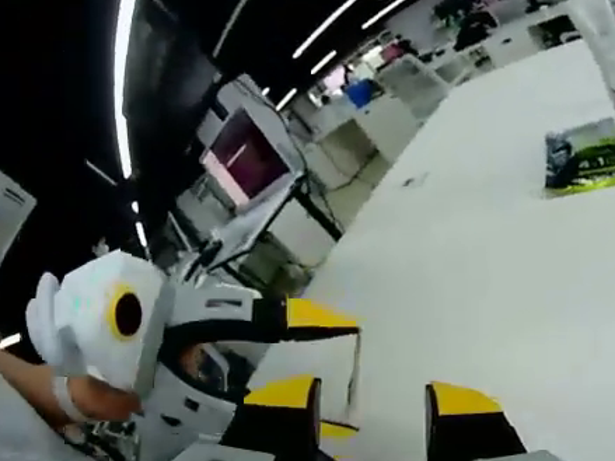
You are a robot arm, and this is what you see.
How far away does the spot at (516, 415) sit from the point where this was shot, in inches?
5.1
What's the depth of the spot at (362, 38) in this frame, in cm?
464.4
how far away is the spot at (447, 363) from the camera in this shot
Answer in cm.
20.9
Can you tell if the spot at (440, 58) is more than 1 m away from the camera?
Yes.
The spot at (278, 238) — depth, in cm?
202.9
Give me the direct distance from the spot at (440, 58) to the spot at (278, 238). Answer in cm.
224.2
